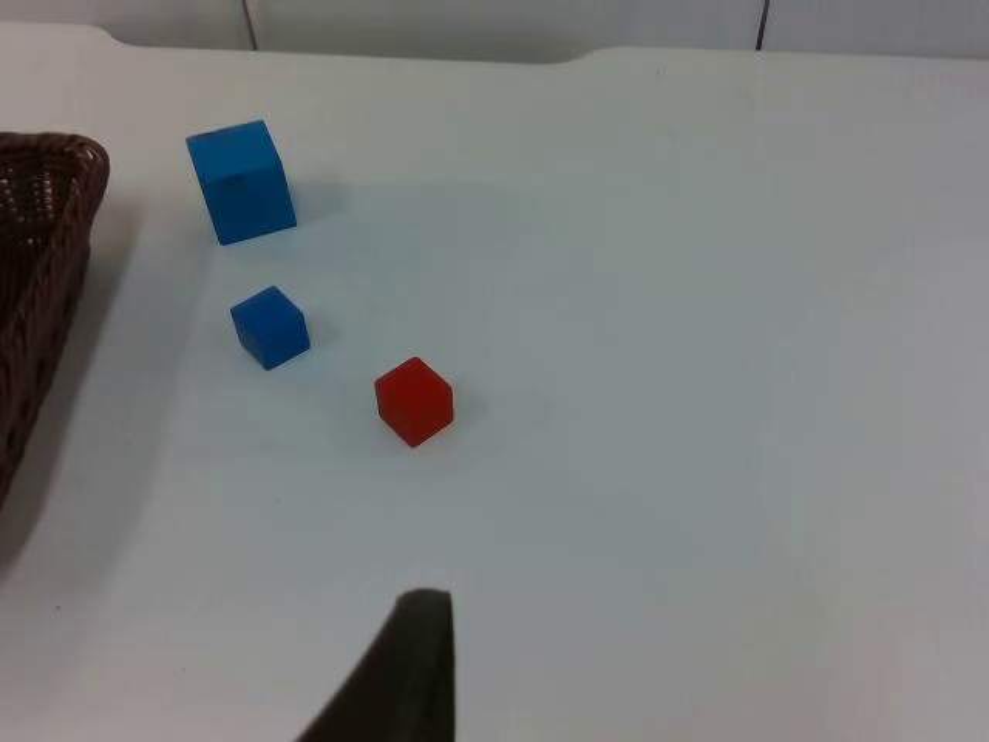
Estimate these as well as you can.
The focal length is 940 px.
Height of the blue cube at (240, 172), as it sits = 2.0 in
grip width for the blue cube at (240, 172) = 1.9 in
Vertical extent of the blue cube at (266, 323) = 1.2 in
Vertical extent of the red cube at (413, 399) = 1.1 in
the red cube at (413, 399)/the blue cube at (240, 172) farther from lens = the blue cube
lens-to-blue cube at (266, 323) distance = 20.1 in
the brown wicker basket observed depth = 21.6 in
